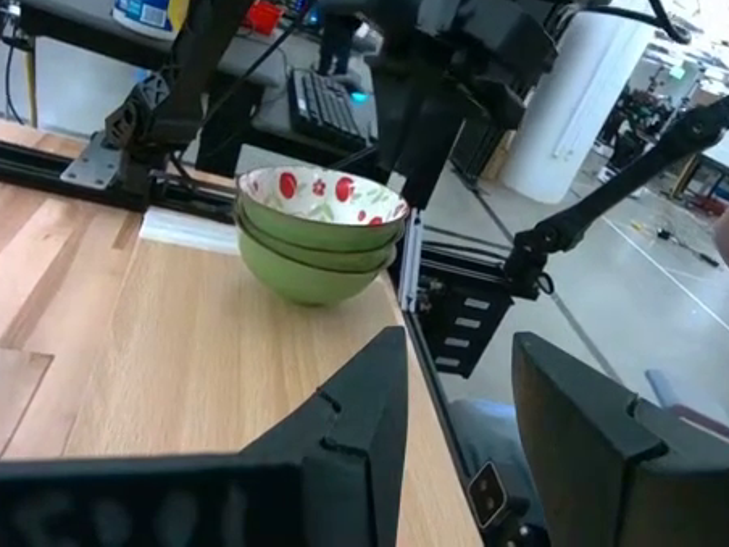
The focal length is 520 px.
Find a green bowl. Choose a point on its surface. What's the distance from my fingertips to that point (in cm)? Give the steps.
Where the fingertips would meet: pixel (467, 353), depth ≈ 11.0 cm
Green bowl: pixel (308, 286), depth ≈ 34.6 cm
Forward = object depth − fingertip depth = 34.6 − 11.0 = 23.6 cm
Right of the fingertips ≈ -8.3 cm
Down from the fingertips ≈ -0.3 cm
Distance = √(forward² + right² + down²) = √(23.6² + (-8.3)² + (-0.3)²) = 25.0 cm
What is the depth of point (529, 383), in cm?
9.2
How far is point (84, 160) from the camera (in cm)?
69.2
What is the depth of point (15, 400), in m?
0.395
